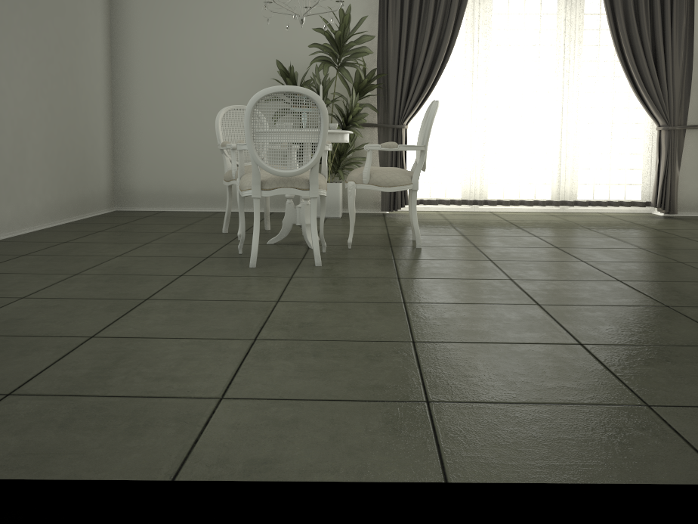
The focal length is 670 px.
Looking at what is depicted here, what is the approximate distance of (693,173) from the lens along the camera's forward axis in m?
7.11

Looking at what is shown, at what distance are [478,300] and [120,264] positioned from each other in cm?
218

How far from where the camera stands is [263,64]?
704 cm

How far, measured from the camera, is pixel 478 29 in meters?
6.83

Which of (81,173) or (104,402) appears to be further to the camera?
(81,173)

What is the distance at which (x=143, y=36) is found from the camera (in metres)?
7.02

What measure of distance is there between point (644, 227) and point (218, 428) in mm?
5388

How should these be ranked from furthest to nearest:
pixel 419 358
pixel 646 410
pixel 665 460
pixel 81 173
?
pixel 81 173 > pixel 419 358 > pixel 646 410 > pixel 665 460

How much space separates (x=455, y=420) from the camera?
1.80m

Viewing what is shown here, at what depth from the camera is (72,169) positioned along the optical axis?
626cm

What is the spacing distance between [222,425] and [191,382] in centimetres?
34

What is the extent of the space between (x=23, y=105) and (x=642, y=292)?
4.77 m

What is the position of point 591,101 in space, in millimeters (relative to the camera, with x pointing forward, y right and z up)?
(6919, 2555, 1686)

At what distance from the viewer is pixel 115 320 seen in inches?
109

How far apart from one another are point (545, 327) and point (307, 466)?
148 centimetres

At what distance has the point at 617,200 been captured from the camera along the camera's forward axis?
23.2 feet

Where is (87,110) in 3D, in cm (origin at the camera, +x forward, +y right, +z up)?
(653, -260, 150)

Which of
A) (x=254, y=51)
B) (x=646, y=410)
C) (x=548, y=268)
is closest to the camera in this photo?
(x=646, y=410)

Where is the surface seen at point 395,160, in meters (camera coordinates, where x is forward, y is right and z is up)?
(6.91, 0.49, 1.06)

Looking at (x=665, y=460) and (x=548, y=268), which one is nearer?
(x=665, y=460)

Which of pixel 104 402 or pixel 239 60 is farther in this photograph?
pixel 239 60

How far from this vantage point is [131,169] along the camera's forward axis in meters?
7.27

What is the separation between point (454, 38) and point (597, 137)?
186 centimetres
